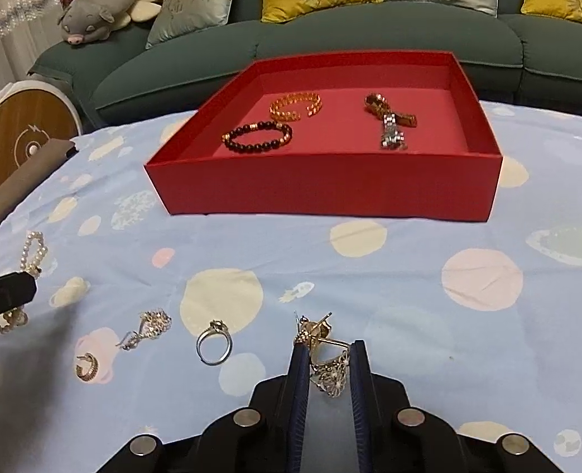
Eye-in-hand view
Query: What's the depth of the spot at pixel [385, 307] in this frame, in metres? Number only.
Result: 0.168
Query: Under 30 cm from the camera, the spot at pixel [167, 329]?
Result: yes
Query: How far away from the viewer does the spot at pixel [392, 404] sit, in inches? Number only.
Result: 3.1
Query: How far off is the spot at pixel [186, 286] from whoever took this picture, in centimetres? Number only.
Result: 21.1
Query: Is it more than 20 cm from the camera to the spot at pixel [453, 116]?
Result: yes
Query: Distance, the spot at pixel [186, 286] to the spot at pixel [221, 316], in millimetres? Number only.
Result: 38
